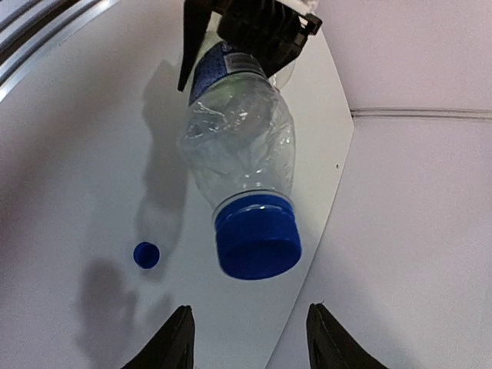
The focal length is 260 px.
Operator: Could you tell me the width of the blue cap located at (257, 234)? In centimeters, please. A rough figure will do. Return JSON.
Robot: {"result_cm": 3}
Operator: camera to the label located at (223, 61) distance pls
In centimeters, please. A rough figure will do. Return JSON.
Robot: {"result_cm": 14}
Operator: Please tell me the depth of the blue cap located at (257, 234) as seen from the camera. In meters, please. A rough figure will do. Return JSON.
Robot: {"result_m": 0.08}
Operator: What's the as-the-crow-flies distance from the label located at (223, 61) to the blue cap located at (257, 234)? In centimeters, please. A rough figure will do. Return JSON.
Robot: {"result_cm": 11}
